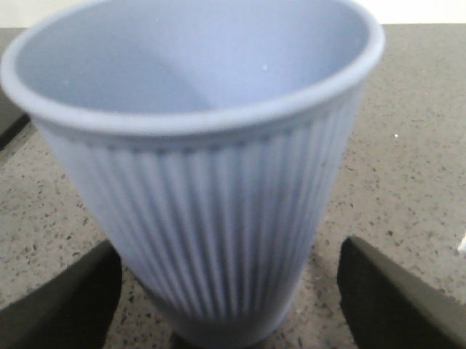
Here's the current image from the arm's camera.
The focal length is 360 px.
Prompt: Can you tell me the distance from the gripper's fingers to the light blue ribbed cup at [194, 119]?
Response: Around 0.075 m to the light blue ribbed cup at [194, 119].

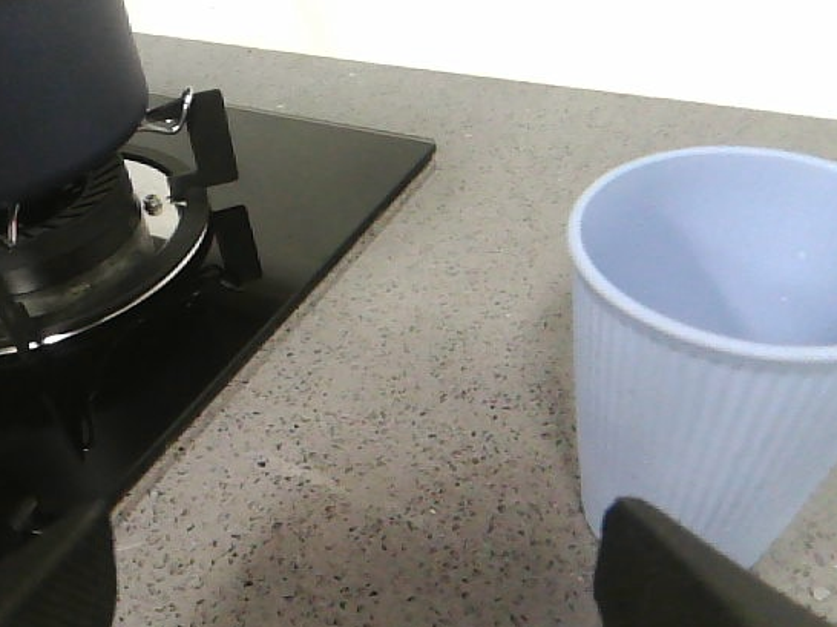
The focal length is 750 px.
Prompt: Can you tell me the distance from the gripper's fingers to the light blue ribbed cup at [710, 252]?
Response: Around 0.146 m to the light blue ribbed cup at [710, 252].

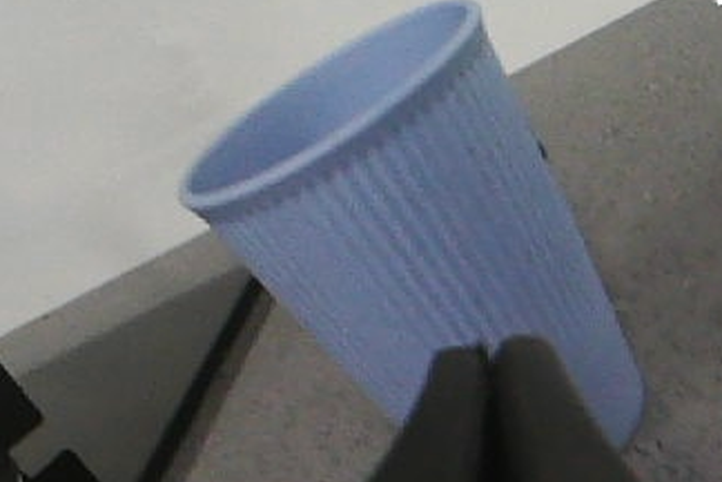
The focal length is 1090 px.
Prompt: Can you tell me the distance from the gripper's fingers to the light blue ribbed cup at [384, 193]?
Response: Around 0.112 m to the light blue ribbed cup at [384, 193].

